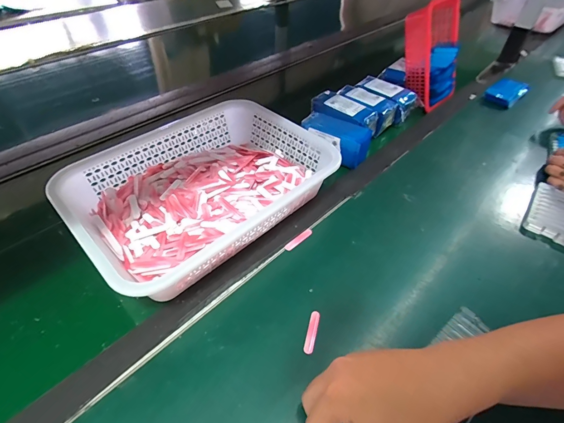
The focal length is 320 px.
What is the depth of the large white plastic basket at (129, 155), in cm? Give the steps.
Endpoints: (110, 286), (322, 137)
Actual size ≈ 39.5 cm
Size in the image = √((322 − 110)² + (286 − 137)²) = 259 px
Depth = focal length × actual size ÷ size in the image = 320 × 39.5 ÷ 259 = 48.8 cm
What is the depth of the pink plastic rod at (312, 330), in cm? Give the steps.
Endpoints: (316, 310), (306, 354)
Actual size ≈ 5.3 cm
Size in the image = √((316 − 306)² + (354 − 310)²) = 45 px
Depth = focal length × actual size ÷ size in the image = 320 × 5.3 ÷ 45 = 37.7 cm
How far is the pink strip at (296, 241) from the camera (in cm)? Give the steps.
Endpoints: (285, 250), (311, 229)
Actual size ≈ 4.9 cm
Size in the image = √((311 − 285)² + (250 − 229)²) = 33 px
Depth = focal length × actual size ÷ size in the image = 320 × 4.9 ÷ 33 = 47.5 cm
